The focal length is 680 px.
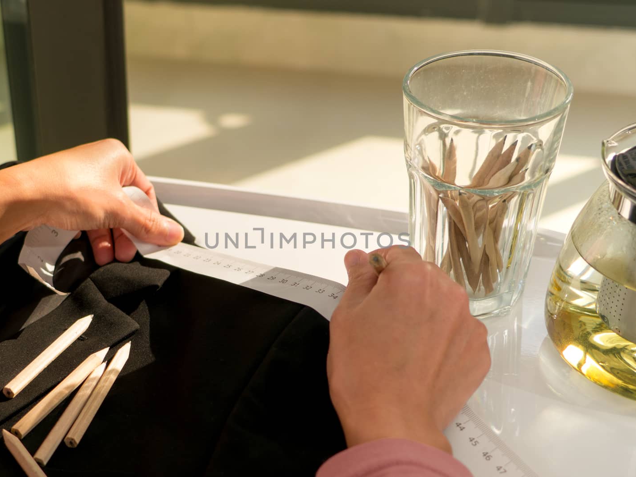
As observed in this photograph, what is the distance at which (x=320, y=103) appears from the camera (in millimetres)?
2045

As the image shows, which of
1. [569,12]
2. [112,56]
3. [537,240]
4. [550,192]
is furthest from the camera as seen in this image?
[569,12]

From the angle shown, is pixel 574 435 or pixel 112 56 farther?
pixel 112 56

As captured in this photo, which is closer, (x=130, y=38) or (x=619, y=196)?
(x=619, y=196)

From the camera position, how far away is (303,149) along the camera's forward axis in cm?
186

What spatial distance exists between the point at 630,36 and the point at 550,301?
1.87 meters

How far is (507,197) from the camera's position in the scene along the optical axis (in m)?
0.51

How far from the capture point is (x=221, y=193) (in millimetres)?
748

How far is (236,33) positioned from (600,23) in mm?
1143

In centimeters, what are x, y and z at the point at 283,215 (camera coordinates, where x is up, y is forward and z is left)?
(3, 73, 4)

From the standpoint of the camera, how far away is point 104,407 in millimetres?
458

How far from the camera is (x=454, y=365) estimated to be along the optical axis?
44 cm

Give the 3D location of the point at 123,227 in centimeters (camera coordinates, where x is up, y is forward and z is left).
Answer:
(1, 61, 18)

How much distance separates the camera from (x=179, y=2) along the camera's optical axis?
2277mm

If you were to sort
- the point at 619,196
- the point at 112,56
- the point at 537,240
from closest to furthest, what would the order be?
the point at 619,196 → the point at 537,240 → the point at 112,56

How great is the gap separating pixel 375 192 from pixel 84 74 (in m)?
0.81

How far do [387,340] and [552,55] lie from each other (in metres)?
1.97

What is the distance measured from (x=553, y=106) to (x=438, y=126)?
0.10m

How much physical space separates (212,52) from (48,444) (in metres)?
2.04

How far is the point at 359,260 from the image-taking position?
0.53m

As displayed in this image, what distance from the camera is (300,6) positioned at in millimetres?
2189

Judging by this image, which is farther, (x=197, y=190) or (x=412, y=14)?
(x=412, y=14)

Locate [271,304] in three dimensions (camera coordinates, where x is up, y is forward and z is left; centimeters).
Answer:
(-5, 53, 4)
